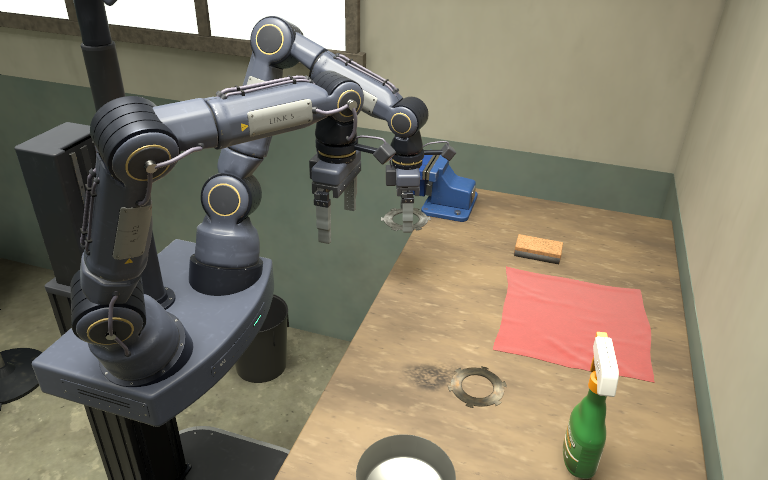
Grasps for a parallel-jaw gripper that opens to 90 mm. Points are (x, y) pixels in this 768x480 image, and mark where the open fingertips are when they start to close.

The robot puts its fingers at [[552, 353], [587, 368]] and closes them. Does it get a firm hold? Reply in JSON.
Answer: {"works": false, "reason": "misses"}

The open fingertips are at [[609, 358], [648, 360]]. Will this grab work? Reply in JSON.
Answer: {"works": false, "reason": "finger_hits_object"}

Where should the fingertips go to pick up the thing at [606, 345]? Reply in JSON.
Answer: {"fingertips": [[584, 365], [620, 369]]}

